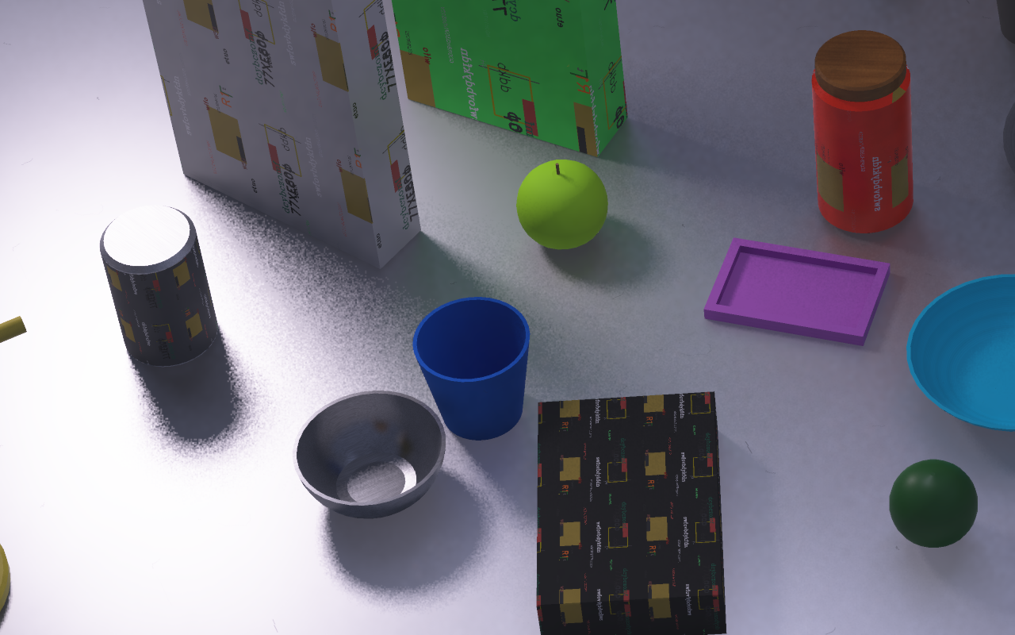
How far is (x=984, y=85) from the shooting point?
2.726 m

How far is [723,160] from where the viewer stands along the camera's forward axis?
269.6cm

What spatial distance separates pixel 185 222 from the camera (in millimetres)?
2548

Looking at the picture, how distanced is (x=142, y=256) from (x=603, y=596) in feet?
1.506

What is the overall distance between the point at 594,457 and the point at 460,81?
0.438m

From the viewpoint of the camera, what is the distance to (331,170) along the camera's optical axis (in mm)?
2600

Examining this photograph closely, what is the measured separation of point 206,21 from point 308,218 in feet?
0.619

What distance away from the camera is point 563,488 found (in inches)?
94.88

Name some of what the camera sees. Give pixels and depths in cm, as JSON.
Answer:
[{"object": "bowl", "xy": [369, 453], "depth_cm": 250.5}, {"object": "ball", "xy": [933, 503], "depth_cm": 234.8}]

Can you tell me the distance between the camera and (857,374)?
2517 mm

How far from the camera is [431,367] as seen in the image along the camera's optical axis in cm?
250.8

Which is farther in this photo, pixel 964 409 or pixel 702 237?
pixel 702 237

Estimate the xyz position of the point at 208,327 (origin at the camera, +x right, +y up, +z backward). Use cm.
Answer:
(-23.1, -0.8, -259.3)

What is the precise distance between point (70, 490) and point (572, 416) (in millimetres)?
385

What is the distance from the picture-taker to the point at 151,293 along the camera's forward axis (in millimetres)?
2535

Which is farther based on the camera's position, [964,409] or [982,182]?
[982,182]

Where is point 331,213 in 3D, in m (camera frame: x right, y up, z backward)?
(-0.138, 0.082, -2.641)
